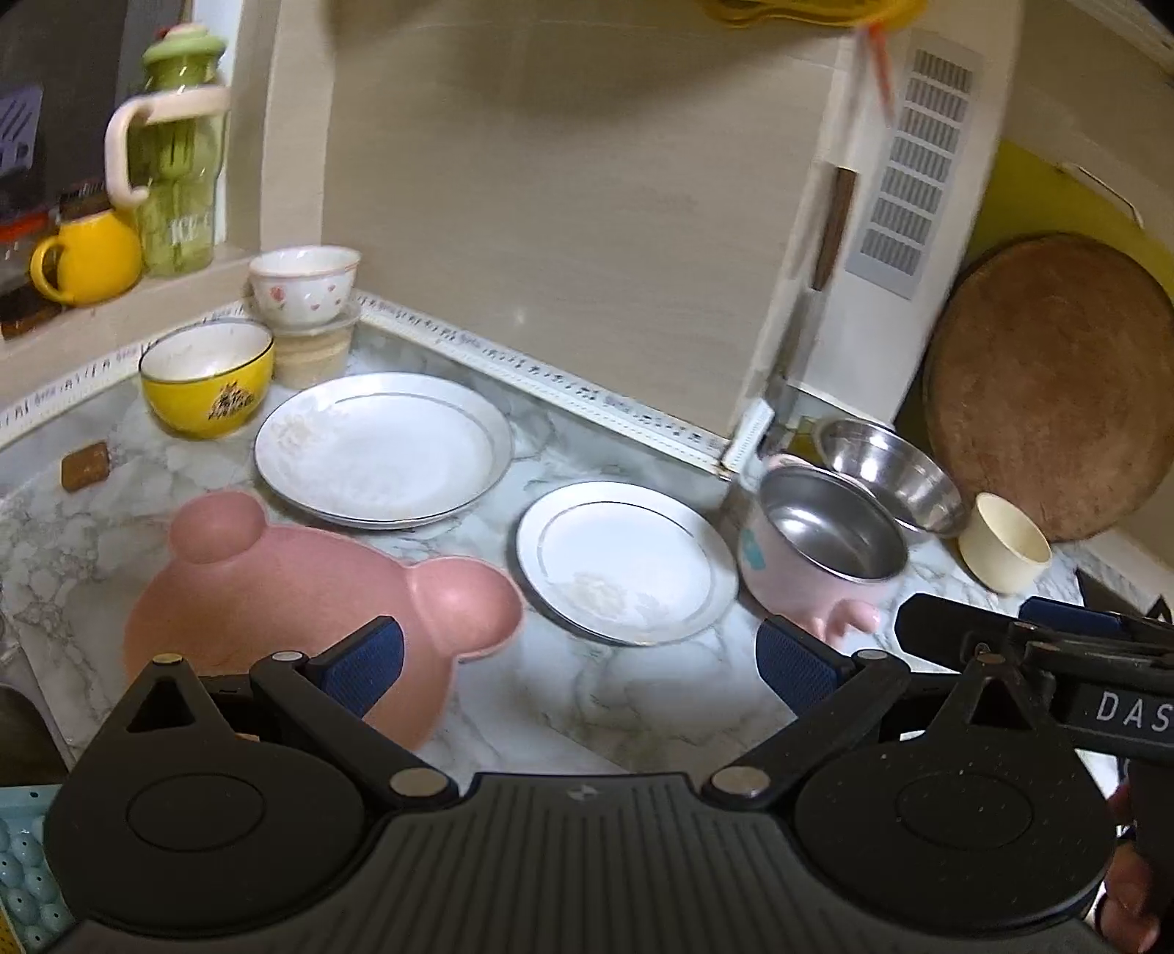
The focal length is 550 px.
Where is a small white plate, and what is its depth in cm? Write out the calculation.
Pixel: (626, 561)
Endpoints: (517, 529), (732, 601)
Apparent span = sqrt((732 - 517)^2 + (601 - 529)^2) = 227 px
Actual span ≈ 15.7 cm
Distance = focal length * actual span / apparent span = 550 * 15.7 / 227 = 38.0 cm
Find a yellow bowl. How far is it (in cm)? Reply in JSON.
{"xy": [207, 380], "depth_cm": 34.9}
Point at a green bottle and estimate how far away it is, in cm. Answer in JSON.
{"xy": [175, 147], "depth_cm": 32.6}
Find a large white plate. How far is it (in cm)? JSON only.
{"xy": [382, 450], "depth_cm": 43.9}
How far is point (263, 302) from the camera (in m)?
0.429
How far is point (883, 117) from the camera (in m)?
0.403
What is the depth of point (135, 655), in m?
0.213
